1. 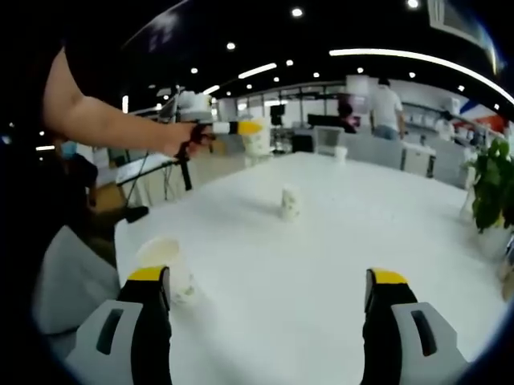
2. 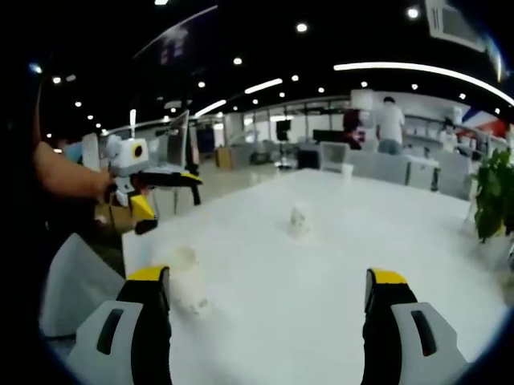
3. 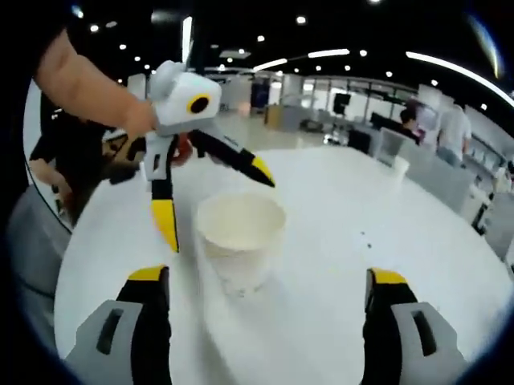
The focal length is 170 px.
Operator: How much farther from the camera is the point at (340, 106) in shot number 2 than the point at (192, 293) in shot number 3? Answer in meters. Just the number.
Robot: 4.49
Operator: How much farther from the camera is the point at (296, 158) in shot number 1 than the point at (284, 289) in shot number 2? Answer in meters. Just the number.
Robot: 0.77
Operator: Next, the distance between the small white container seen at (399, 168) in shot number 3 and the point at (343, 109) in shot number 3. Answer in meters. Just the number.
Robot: 4.15
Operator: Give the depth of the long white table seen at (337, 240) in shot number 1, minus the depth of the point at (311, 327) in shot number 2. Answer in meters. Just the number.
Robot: 0.14
